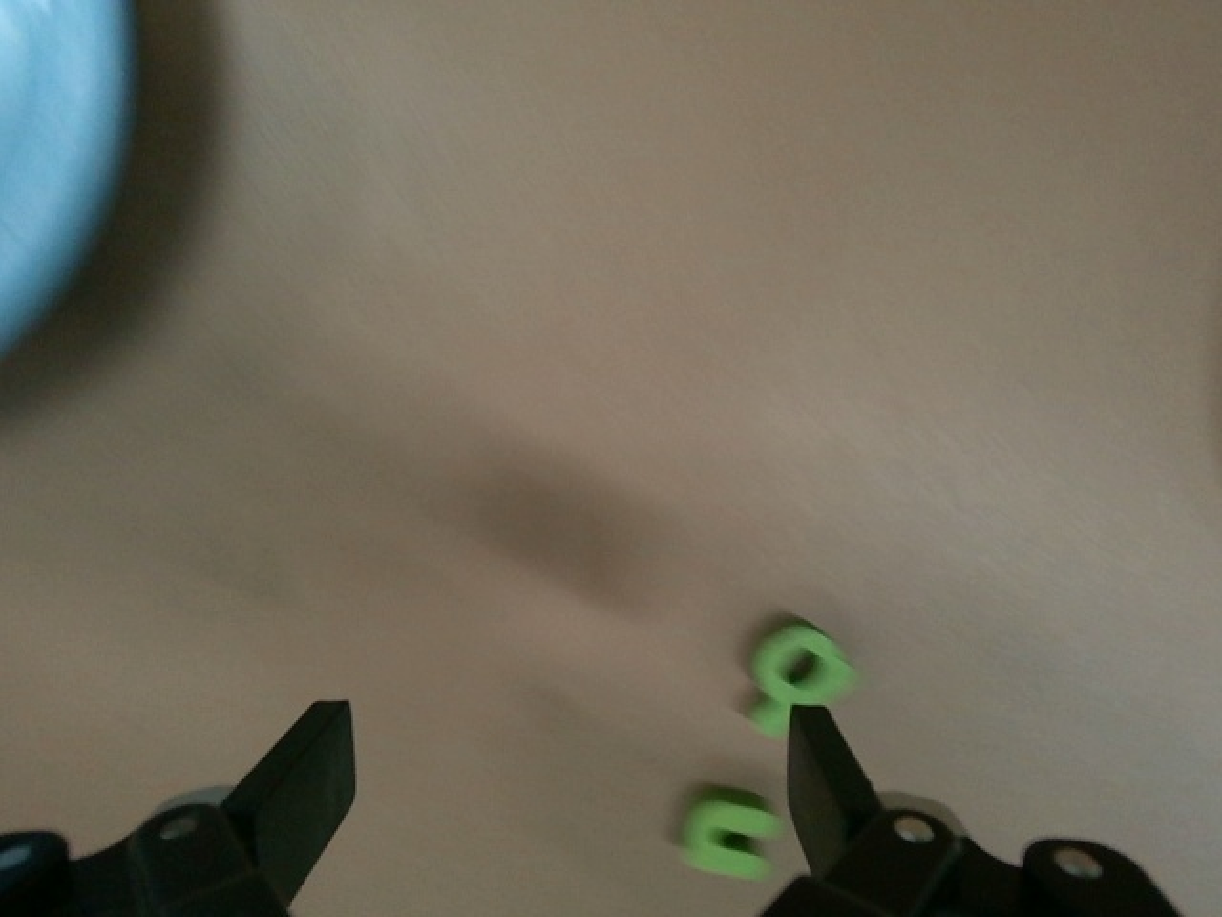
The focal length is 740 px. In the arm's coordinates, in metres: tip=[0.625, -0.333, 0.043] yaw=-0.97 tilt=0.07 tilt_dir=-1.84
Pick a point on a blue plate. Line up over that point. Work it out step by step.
Blue plate: at (65, 48)
Spot straight below the gripper: (573, 658)
Error right in the image: about -0.111 m
Error up in the image: about 0.158 m
Image right, in the arm's axes = (cos(yaw), sin(yaw)) = (cos(-0.97), sin(-0.97)) = (0.565, -0.825)
Image up, in the arm's axes = (-sin(yaw), cos(yaw)) = (0.825, 0.565)
Move = error right * image right + error up * image up = -0.111 * (0.565, -0.825) + 0.158 * (0.825, 0.565) = (0.068, 0.181) m
Goal = tip + move = (0.625, -0.333) + (0.068, 0.181) = (0.693, -0.152) m
Length of the move = sqrt(0.068^2 + 0.181^2) = 0.193 m
Already lined up (within 0.02 m)? 0.193 >= 0.02, so no
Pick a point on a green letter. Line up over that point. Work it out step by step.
Green letter: at (728, 820)
Spot straight below the gripper: (573, 658)
Error right in the image: about 0.045 m
Error up in the image: about -0.050 m
Image right, in the arm's axes = (cos(yaw), sin(yaw)) = (cos(-0.97), sin(-0.97)) = (0.565, -0.825)
Image up, in the arm's axes = (-sin(yaw), cos(yaw)) = (0.825, 0.565)
Move = error right * image right + error up * image up = 0.045 * (0.565, -0.825) + (-0.050) * (0.825, 0.565) = (-0.016, -0.065) m
Goal = tip + move = (0.625, -0.333) + (-0.016, -0.065) = (0.609, -0.398) m
Length of the move = sqrt((-0.016)^2 + (-0.065)^2) = 0.067 m
Already lined up (within 0.02 m)? 0.067 >= 0.02, so no
